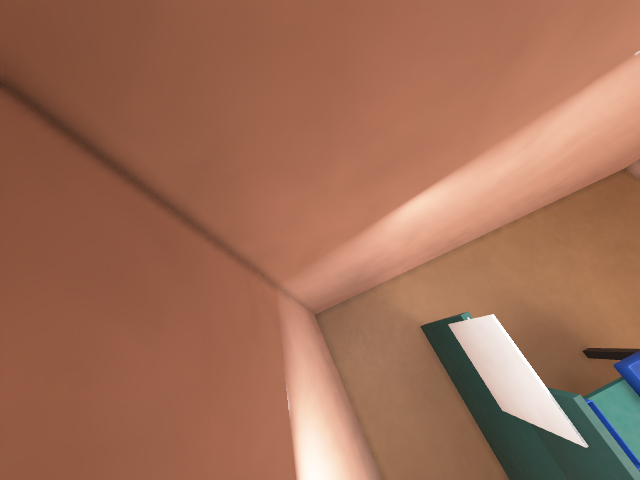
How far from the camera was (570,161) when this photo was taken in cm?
152.0

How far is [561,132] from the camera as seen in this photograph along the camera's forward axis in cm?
106.9

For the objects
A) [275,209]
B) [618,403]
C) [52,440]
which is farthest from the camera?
[618,403]

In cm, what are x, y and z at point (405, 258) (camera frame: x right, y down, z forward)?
(67.2, 14.5, 194.5)

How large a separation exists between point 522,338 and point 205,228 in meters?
2.680

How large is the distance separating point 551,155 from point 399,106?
125.2 centimetres

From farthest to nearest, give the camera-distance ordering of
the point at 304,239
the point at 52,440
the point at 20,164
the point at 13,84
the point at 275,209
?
the point at 304,239 > the point at 275,209 > the point at 13,84 > the point at 20,164 > the point at 52,440

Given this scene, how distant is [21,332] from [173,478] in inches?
8.35

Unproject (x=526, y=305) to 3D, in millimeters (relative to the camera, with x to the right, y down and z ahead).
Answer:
(1859, 590, 2229)

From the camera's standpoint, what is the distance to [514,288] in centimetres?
229.6

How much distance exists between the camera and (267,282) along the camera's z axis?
3.627 feet

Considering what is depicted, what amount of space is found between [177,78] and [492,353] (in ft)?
5.136

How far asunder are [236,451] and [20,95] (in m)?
0.557

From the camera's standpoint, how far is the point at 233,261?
780 mm

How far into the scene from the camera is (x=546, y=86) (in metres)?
0.725

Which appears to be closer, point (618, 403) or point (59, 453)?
point (59, 453)

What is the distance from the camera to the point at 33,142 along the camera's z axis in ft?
0.928

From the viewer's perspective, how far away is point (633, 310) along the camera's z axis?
2.111 meters

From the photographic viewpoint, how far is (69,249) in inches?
10.54

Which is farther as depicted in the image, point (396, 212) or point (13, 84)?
point (396, 212)

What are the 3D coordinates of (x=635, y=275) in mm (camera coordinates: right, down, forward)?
(2818, 317, 2211)

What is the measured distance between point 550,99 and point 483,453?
2.390m

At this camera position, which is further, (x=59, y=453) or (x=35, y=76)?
(x=35, y=76)
